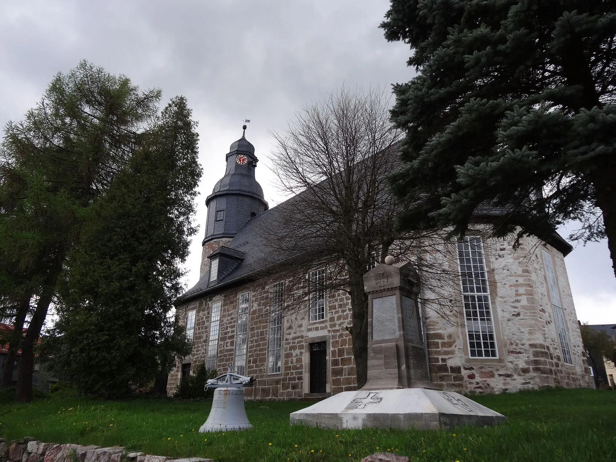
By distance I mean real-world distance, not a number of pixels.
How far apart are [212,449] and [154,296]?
8419mm

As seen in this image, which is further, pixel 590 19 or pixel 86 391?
pixel 86 391

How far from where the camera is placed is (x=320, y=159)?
37.5 feet

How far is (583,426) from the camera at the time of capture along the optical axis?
4.66 m

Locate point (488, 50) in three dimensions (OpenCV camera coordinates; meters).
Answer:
(2.15, -2.15, 5.26)

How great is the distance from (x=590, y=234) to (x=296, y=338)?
12185 millimetres

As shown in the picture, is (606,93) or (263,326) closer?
(606,93)

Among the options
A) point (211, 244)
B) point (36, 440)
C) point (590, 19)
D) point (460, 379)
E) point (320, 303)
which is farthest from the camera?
point (211, 244)

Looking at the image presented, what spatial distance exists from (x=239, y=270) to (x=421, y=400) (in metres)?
16.4

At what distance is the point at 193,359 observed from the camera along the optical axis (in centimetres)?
2236

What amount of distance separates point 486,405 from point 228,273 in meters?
15.1

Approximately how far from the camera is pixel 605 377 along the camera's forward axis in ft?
123

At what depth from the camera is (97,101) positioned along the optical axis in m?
16.3

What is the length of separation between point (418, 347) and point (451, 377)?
5838 millimetres

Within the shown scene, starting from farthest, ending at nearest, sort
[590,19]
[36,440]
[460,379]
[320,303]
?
[320,303] → [460,379] → [36,440] → [590,19]

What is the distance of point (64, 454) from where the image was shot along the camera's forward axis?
6.43 m

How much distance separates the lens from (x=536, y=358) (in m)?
12.0

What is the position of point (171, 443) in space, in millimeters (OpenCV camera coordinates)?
(-1751, 2726, 5652)

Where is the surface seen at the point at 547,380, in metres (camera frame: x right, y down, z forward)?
(6.49, 4.04, 11.97)

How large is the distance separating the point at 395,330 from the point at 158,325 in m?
8.41

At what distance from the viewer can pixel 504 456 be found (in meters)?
3.72

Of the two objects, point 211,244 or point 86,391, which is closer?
point 86,391

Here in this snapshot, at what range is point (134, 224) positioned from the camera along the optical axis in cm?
1329
